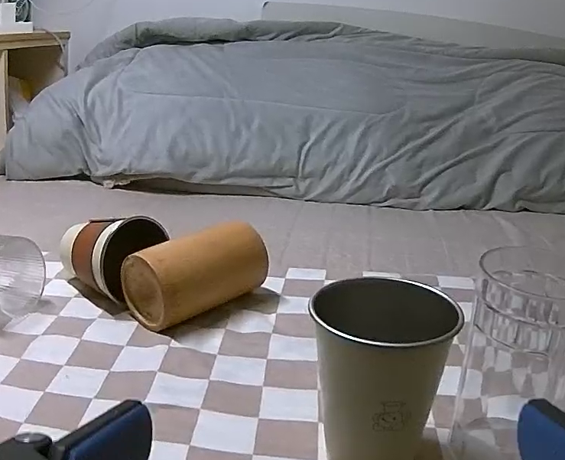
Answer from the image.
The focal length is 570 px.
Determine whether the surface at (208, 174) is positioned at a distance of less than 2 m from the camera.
yes
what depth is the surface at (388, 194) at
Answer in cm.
111.9 cm
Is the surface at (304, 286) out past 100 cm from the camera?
no
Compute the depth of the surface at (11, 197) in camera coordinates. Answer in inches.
40.0 in
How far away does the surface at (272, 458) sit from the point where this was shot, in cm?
32.3 cm
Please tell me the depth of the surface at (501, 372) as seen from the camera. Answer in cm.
28.1 cm
